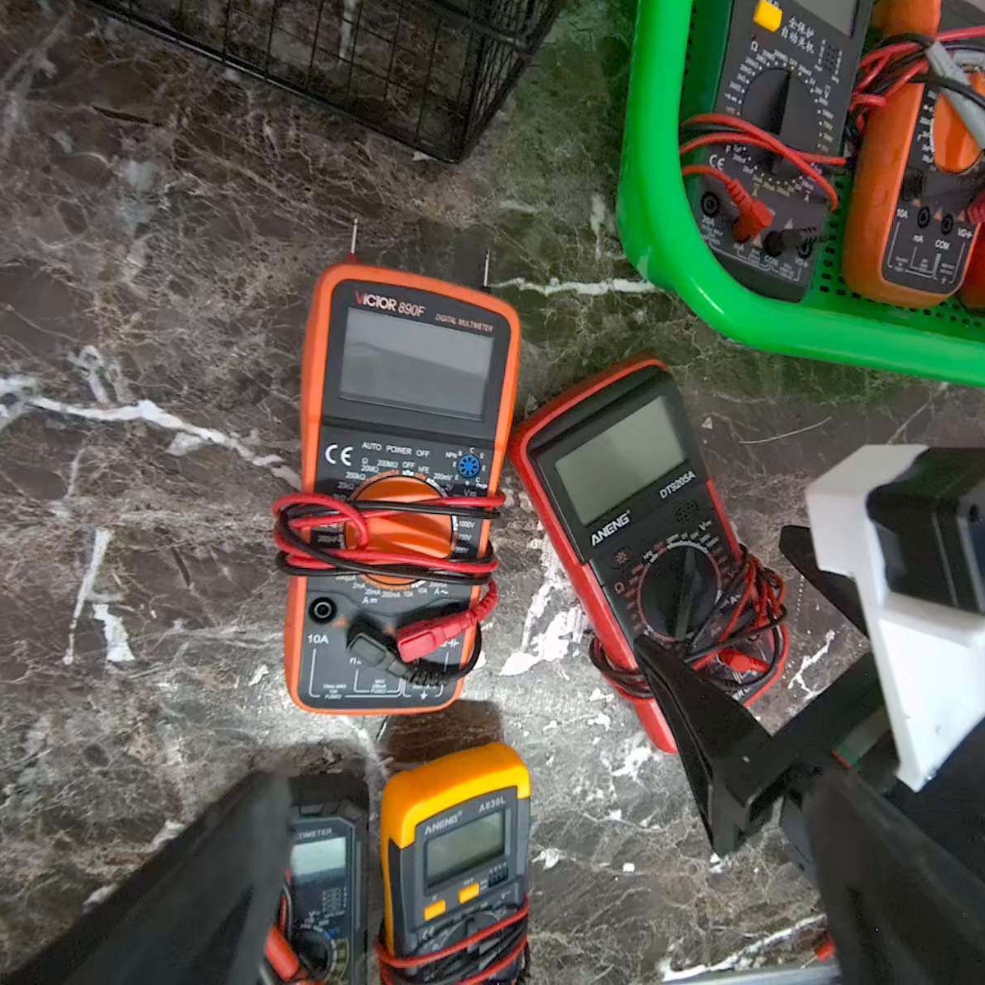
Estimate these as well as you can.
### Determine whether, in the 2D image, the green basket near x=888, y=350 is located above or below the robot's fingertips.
above

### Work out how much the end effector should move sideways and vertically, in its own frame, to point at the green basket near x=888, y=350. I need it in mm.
131 to the right, then 38 up

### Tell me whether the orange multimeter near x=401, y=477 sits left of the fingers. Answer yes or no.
yes

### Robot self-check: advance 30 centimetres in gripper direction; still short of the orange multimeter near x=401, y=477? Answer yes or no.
no

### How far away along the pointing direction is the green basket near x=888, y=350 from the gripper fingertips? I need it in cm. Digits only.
15

